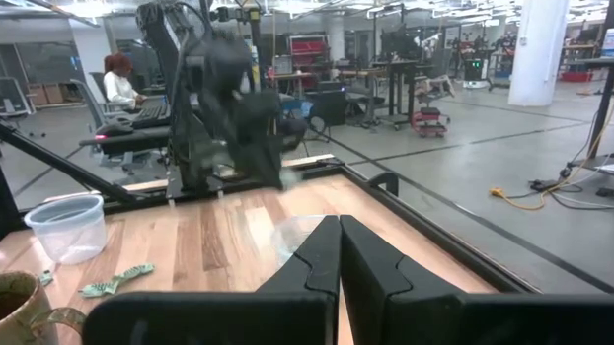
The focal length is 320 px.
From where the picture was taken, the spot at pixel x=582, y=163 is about 2.85 m away.
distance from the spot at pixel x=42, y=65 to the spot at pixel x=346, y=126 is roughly 4.41 m
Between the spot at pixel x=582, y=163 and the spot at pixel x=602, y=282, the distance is 1.69 m.
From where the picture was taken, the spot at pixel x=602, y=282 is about 1.63 m away.
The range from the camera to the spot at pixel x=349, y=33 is 4.88 m.
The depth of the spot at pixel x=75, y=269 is 0.51 m.
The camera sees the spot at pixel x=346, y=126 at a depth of 5.04 m.
